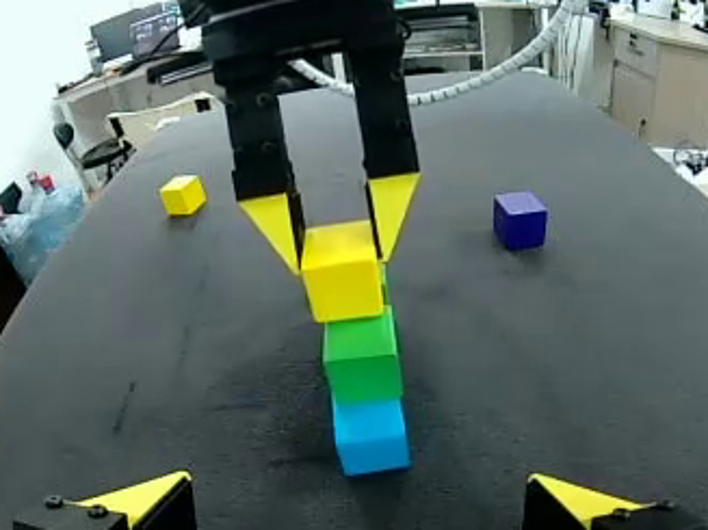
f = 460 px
Could you tell me the width of the green cube at column 362, row 368? In reality, the green cube at column 362, row 368 is 3.0 centimetres wide.
Looking at the picture, what's the actual width of the blue cube at column 371, row 433? The blue cube at column 371, row 433 measures 3.0 centimetres across.
Quick check: how far is the purple cube at column 520, row 217 from the flat-lying yellow cube at column 185, row 195? The distance of the purple cube at column 520, row 217 from the flat-lying yellow cube at column 185, row 195 is about 31.0 centimetres.
Find the distance between the blue cube at column 371, row 433 and the camera. From where the picture was taken, the blue cube at column 371, row 433 is about 19.0 centimetres away.
